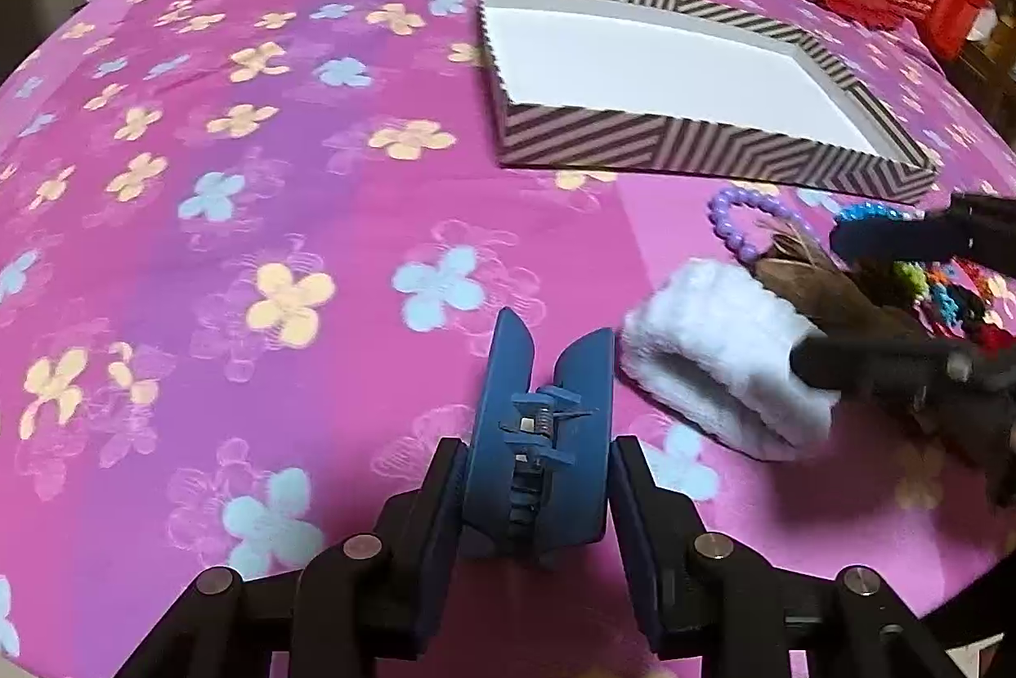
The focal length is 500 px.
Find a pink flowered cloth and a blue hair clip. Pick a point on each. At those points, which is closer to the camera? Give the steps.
Pink flowered cloth: at (214, 264), depth ≈ 18.8 cm
Blue hair clip: at (541, 509), depth ≈ 11.6 cm
Compare the depths: 11.6 < 18.8
Closer to the camera: blue hair clip
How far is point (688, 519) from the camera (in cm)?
8.8
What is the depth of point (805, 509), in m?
0.166
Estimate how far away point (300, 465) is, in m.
0.150
